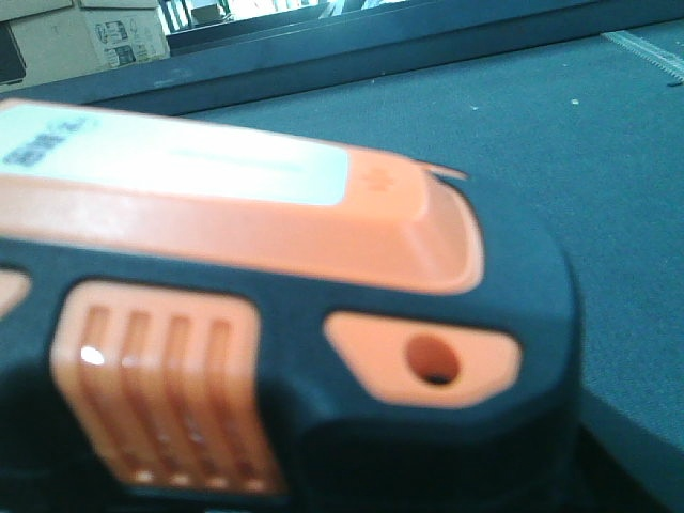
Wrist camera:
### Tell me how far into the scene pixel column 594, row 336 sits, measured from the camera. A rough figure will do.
26 cm from the camera.

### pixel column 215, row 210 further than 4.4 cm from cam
Yes

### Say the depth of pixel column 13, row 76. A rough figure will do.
It's about 73 cm away.

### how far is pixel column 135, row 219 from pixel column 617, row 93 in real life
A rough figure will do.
I'd say 54 cm.

